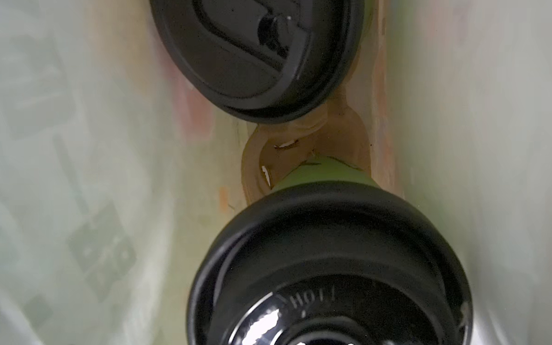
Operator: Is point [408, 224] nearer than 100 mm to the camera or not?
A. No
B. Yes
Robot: B
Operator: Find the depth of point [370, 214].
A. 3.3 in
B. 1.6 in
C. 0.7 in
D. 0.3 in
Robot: A
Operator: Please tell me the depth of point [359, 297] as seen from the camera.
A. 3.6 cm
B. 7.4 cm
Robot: B
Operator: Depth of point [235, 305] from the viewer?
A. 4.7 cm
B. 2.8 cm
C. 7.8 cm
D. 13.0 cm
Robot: C
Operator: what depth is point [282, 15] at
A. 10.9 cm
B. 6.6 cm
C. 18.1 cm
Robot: A
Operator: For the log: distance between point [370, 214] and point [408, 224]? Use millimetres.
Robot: 11 mm
